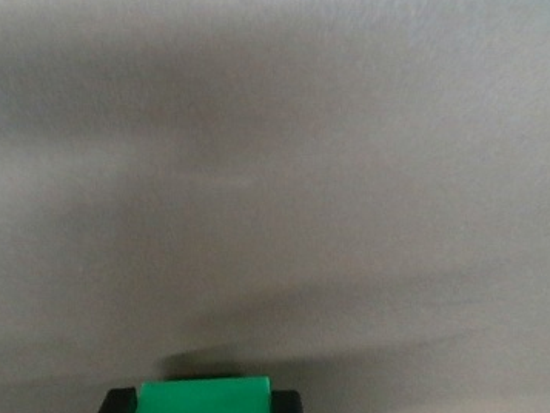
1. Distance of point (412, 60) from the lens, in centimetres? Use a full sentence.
The estimated depth of point (412, 60) from the camera is 14.2 cm.
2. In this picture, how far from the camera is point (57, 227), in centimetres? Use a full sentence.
From the lens, point (57, 227) is about 15.1 cm away.
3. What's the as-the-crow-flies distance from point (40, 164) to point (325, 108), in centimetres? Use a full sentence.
The estimated distance from point (325, 108) to point (40, 164) is 7.2 cm.
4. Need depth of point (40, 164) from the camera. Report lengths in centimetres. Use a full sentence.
Point (40, 164) is at a depth of 14.6 cm.
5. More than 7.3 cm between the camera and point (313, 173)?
Yep.
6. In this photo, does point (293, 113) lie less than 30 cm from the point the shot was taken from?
Yep.
